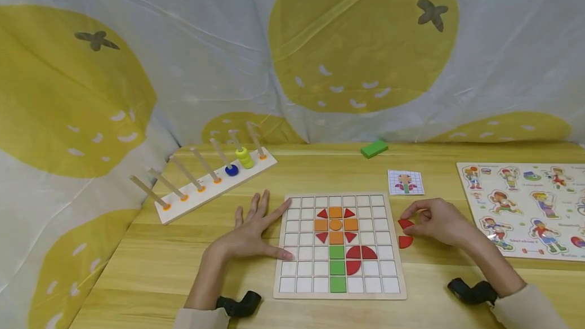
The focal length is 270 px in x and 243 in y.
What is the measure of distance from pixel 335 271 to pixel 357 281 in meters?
0.041

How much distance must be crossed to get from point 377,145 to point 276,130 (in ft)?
0.820

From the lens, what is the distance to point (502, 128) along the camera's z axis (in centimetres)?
52.5

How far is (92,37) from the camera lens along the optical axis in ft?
1.656

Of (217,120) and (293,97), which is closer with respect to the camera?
(293,97)

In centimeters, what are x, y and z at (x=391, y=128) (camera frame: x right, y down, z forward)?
(23.3, -9.4, 60.4)

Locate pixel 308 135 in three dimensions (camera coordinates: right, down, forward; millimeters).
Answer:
(41, -81, 671)

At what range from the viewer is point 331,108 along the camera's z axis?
1.919 feet

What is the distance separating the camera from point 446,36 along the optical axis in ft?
1.353

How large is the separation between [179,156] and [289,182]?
298 mm

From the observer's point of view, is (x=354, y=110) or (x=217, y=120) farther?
(x=217, y=120)

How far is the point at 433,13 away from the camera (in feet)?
1.273

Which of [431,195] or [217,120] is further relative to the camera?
[217,120]

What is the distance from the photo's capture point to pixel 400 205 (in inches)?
21.39

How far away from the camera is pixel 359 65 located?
483mm

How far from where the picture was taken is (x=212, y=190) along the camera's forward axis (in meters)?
0.644

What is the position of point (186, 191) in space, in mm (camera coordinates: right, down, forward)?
(-241, 66, 636)

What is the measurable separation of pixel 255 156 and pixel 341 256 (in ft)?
1.100

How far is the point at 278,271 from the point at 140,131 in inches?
18.49

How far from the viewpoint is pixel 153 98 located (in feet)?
2.120

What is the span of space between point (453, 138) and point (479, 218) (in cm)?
20.9
